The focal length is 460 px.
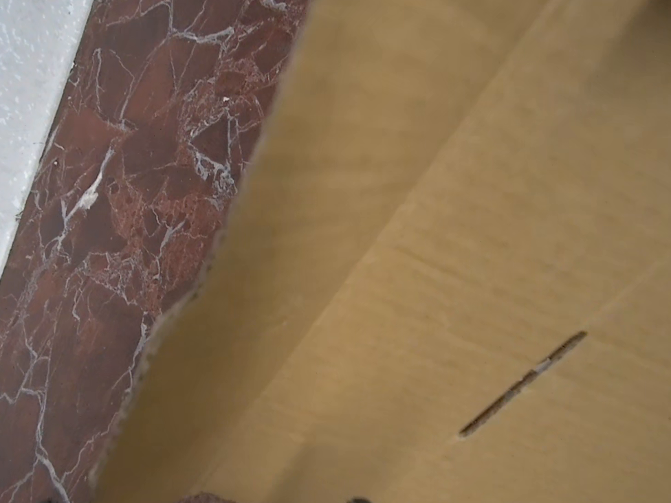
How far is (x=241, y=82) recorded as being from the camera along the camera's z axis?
404 mm

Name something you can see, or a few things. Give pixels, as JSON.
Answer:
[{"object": "paper box", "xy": [545, 208]}]

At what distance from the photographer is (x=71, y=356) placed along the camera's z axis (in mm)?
365

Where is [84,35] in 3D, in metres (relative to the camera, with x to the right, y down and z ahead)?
(-0.301, -0.249, 0.509)

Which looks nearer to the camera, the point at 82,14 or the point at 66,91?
the point at 66,91

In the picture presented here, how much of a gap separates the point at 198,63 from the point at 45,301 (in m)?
0.263

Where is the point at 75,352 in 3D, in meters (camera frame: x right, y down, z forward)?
(-0.228, 0.084, 0.365)

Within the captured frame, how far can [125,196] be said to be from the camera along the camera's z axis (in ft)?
1.327

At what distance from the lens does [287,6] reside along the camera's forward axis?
415mm

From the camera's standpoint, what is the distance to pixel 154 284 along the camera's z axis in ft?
1.190

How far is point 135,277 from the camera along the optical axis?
1.219ft

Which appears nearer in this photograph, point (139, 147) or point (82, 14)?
point (139, 147)

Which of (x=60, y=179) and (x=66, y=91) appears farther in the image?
(x=66, y=91)

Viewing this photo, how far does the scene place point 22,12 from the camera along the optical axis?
47.2 centimetres

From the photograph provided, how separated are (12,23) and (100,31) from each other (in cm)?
10.0

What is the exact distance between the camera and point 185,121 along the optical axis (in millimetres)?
411

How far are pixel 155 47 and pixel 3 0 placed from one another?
195 mm

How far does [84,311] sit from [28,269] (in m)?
0.103
